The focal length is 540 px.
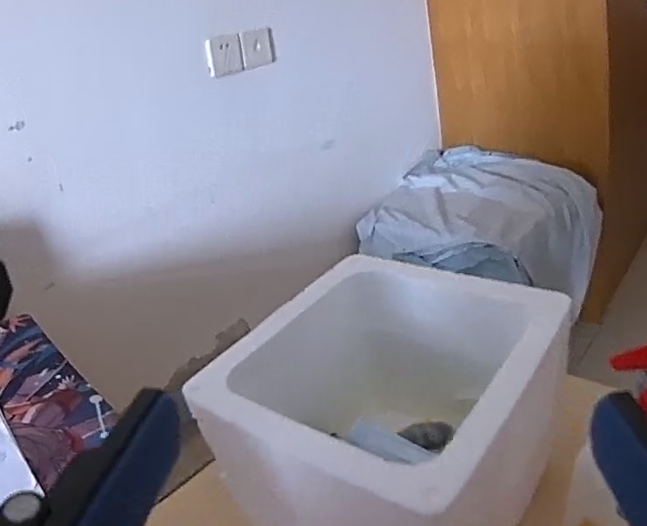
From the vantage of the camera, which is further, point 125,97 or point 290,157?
point 290,157

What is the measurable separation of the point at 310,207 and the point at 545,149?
738mm

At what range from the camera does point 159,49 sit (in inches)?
38.27

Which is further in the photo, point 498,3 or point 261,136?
point 498,3

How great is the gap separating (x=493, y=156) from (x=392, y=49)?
45.7 centimetres

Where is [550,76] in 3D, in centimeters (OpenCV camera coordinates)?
(64.2, -53.9, 136.5)

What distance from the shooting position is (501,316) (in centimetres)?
32.3

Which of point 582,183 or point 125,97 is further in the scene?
point 582,183

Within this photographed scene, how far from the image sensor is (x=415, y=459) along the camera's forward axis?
0.968 ft

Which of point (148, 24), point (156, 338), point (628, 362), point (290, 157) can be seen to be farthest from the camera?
point (290, 157)

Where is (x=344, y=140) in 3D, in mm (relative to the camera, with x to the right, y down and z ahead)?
(54, -327, 1400)

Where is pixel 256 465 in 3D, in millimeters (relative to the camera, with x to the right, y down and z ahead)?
(-38, 110, 276)

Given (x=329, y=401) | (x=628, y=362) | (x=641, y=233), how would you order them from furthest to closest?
(x=641, y=233), (x=329, y=401), (x=628, y=362)

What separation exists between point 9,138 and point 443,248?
38.98 inches

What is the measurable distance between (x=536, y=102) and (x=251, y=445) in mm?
1454

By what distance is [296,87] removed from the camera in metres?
1.246

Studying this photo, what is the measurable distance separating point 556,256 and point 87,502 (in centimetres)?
138.3

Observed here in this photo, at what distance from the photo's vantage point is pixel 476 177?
1500mm

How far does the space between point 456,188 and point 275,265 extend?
1.869 feet

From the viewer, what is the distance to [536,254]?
1233 millimetres

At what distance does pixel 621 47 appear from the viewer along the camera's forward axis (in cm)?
131.4

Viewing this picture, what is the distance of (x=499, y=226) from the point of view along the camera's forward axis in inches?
49.23

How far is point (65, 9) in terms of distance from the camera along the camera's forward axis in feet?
2.657
